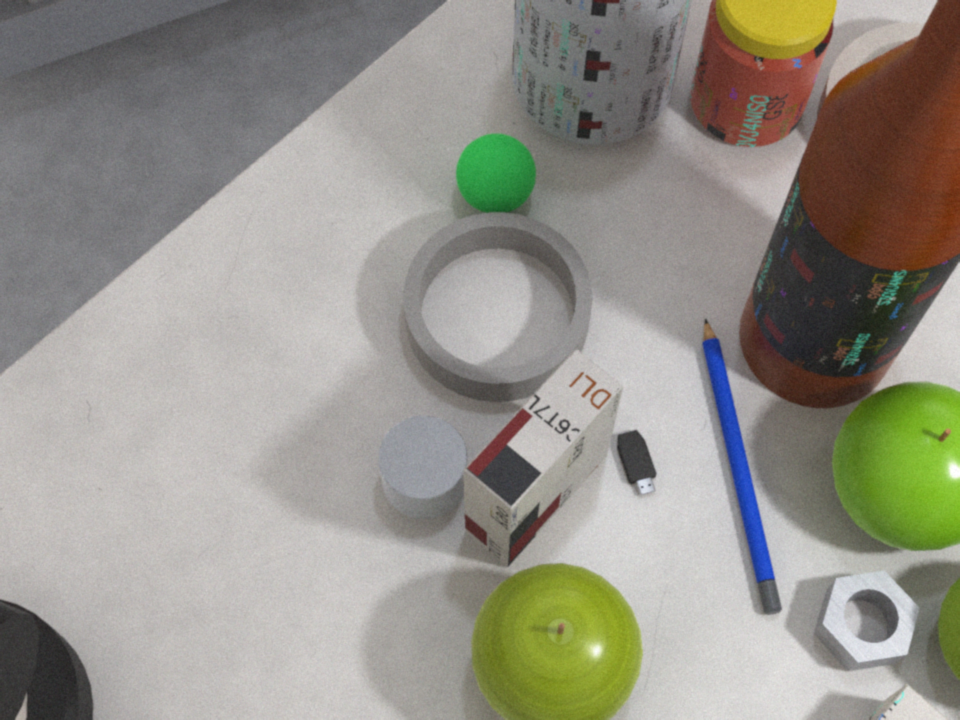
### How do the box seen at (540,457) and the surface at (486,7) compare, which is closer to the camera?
The box seen at (540,457).

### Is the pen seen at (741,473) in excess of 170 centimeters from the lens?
No.

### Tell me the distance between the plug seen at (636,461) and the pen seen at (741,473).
Roughly 4.9 centimeters.

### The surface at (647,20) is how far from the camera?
Roughly 68.6 centimeters.

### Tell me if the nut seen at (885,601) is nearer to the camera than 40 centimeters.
No.

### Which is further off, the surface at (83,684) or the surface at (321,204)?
The surface at (321,204).

